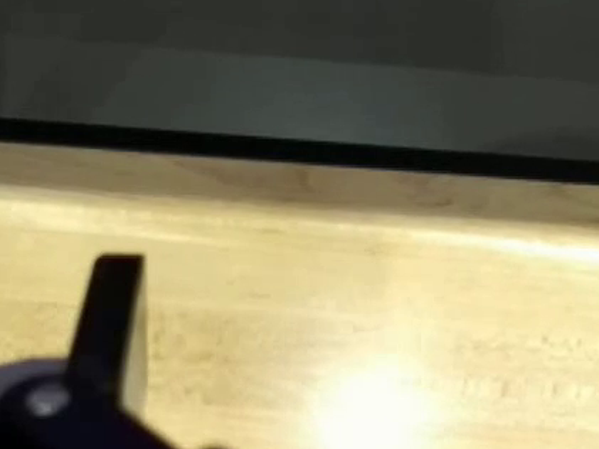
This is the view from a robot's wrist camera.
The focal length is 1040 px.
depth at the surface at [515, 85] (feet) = 4.2
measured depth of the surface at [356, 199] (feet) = 0.9
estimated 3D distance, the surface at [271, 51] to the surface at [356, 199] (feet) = 3.3
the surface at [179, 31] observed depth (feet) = 4.1
